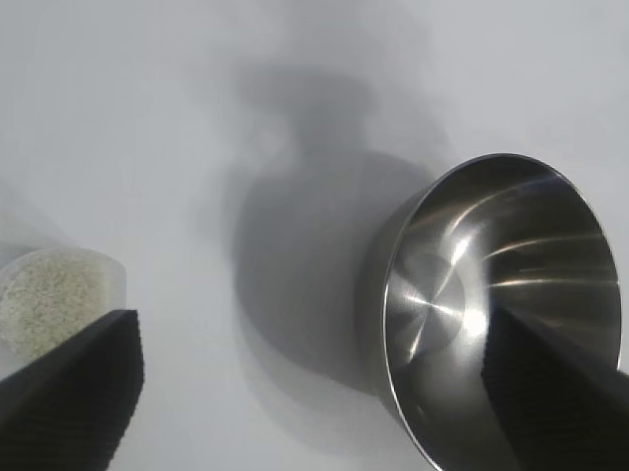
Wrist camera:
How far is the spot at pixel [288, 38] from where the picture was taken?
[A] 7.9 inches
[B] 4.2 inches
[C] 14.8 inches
[C]

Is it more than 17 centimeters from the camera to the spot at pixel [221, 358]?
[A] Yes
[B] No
[A]

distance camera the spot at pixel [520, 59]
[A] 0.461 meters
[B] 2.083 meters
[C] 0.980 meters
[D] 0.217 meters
[A]

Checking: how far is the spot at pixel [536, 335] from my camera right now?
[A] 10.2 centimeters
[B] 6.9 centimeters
[A]

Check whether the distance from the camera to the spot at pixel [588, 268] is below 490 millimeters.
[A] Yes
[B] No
[A]

